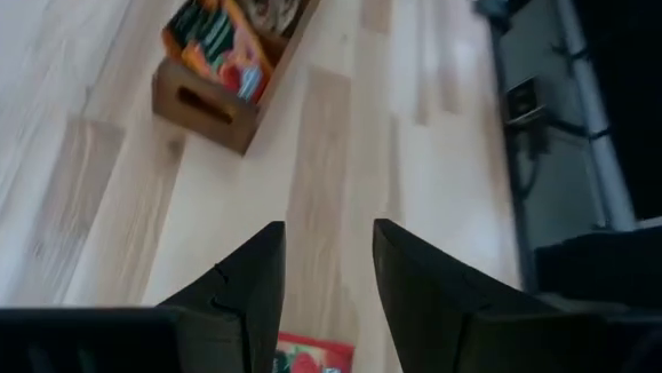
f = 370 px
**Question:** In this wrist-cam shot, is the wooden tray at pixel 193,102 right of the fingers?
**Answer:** No.

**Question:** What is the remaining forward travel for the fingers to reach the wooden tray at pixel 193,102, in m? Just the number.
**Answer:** 0.162

